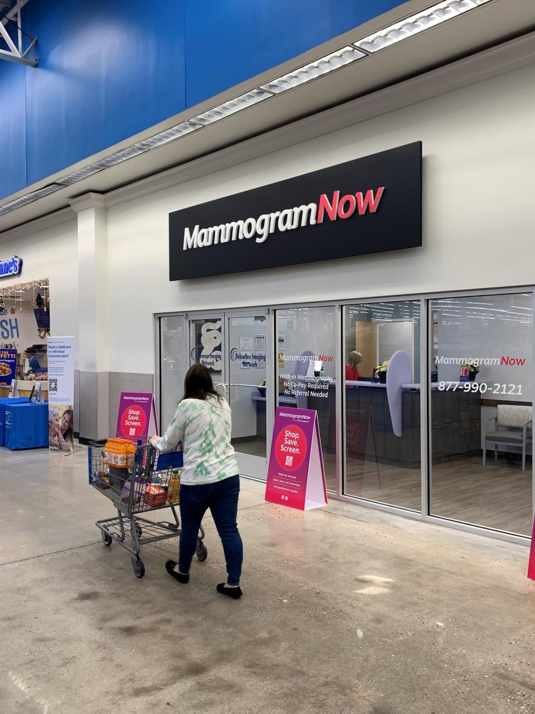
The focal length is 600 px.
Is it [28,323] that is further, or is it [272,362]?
[28,323]

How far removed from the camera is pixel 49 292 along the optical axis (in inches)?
458

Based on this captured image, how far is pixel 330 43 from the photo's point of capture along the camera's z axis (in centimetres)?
497

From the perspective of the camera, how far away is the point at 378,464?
6.41m

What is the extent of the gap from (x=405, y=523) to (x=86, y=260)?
703 cm

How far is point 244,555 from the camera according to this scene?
4.94 m

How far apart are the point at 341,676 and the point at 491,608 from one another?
1.34 m

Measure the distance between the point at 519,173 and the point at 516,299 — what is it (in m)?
1.06

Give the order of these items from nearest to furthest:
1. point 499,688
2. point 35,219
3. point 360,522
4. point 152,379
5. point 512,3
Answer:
point 499,688, point 512,3, point 360,522, point 152,379, point 35,219

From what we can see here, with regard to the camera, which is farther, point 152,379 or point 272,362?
point 152,379

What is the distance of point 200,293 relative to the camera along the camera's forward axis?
8.34m

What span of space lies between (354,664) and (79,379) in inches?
331

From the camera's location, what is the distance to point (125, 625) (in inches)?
147

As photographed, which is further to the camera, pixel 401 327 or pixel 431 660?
pixel 401 327

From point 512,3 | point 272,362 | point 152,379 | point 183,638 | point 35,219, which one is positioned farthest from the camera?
point 35,219

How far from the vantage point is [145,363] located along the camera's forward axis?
30.7 ft

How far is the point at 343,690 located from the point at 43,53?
9.21 meters

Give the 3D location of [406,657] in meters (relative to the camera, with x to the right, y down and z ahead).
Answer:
(0.77, 1.66, 3.32)

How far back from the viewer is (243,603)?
4.03 m

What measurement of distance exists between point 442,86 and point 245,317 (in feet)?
11.6

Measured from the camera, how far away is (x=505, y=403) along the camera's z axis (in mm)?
5184

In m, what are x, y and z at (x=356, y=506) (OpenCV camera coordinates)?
(0.95, 1.59, 6.39)

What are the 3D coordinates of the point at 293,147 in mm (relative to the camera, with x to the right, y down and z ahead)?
(307, -2423, 6957)
